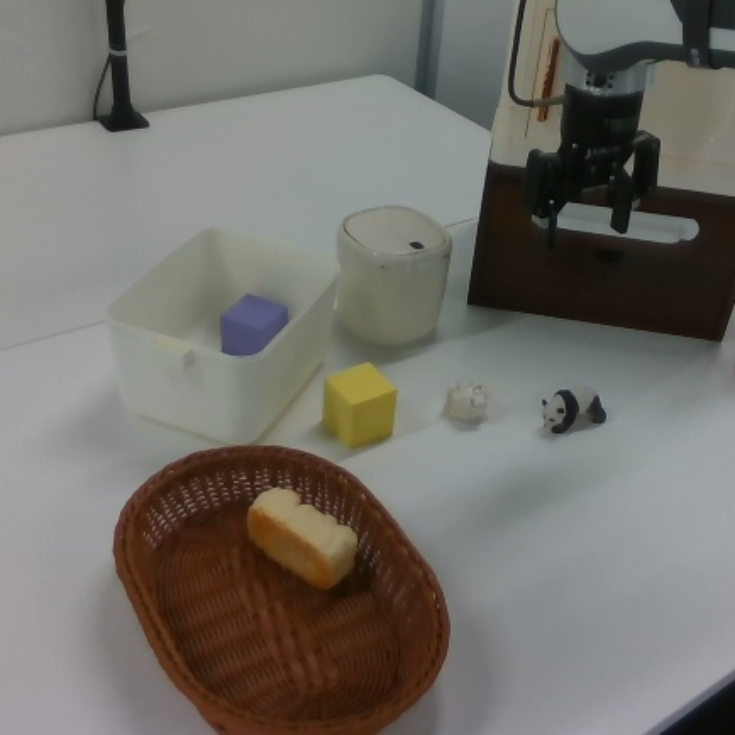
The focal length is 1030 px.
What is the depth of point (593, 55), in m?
0.812
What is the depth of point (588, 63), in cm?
83.2
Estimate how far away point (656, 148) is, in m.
1.035
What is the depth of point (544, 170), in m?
0.987
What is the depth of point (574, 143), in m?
0.987
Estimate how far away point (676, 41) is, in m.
0.752
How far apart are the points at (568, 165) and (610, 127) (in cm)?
5.6
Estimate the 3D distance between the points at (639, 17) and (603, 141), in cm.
21.4
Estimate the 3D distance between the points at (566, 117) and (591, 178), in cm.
6.9
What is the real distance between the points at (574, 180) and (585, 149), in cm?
3.1
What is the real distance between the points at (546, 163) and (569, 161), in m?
0.028
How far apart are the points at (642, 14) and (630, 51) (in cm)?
3.2
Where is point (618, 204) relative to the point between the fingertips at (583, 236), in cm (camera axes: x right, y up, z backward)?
3.8, 3.4, -0.5
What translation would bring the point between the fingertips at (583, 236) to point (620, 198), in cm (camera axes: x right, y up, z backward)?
3.9, 3.9, -0.1
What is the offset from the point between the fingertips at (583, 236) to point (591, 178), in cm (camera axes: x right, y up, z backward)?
0.0, 5.2, 5.1
